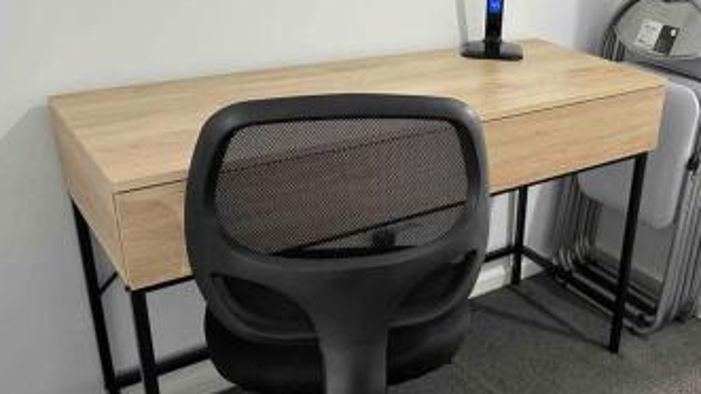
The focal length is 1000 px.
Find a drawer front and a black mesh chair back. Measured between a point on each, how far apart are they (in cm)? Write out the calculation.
Drawer front: at (505, 147), depth ~ 174.8 cm
Black mesh chair back: at (337, 227), depth ~ 138.3 cm
Offset in the image plane ~ 26.8 cm
Depth offset = 174.8 - 138.3 = 36.5 cm
Total distance = sqrt(offset in the image plane**2 + depth offset**2) = sqrt(26.8**2 + 36.5**2) = 45.3 cm
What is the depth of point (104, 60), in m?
1.696
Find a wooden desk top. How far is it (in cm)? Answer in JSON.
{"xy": [185, 104], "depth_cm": 165.0}
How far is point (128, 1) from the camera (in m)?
1.684
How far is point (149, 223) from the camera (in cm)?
141.6
